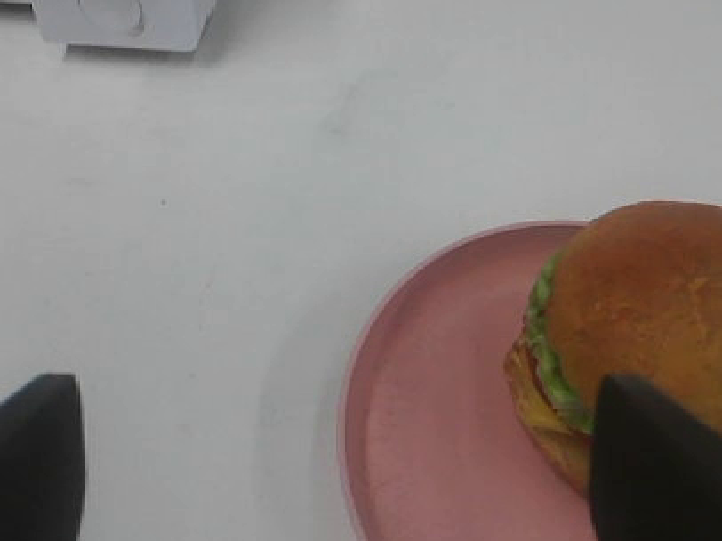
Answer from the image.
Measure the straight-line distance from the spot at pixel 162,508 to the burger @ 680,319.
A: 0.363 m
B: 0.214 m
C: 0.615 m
B
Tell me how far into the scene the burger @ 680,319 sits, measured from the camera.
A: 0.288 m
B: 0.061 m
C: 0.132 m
A
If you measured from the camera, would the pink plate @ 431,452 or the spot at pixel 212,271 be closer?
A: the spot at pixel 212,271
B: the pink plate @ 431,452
B
